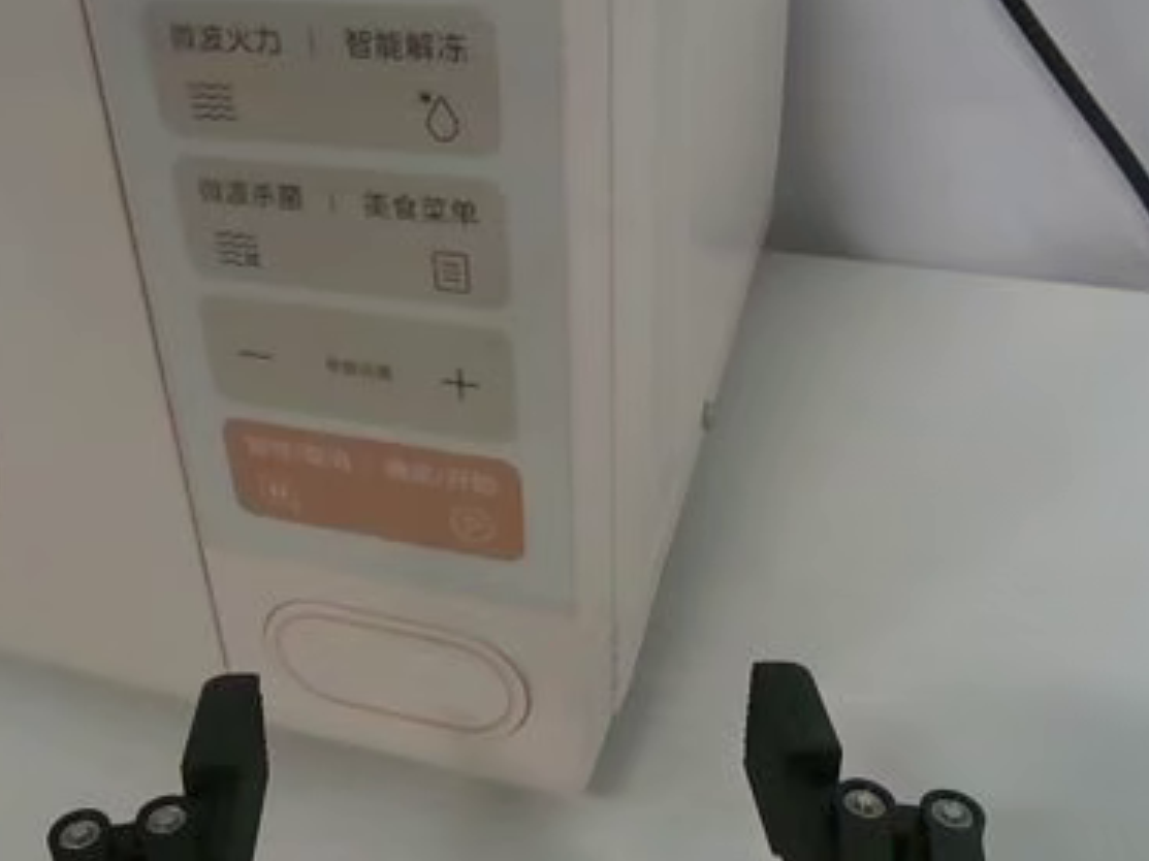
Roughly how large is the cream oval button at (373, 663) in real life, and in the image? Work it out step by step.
Actual span ≈ 5.6 cm
Edges: (271, 640), (525, 698)
Apparent span = √((525 - 271)² + (698 - 640)²) = 261 px
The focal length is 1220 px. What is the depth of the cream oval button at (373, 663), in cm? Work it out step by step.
Distance from the camera = focal length × actual span / apparent span = 1220 × 5.6 / 261 = 26.2 cm
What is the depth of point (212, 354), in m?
0.224
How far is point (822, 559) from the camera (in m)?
0.334
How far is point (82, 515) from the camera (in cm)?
26.1
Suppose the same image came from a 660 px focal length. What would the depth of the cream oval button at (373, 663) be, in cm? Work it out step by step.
Distance from the camera = focal length × actual span / apparent span = 660 × 5.6 / 261 = 14.2 cm
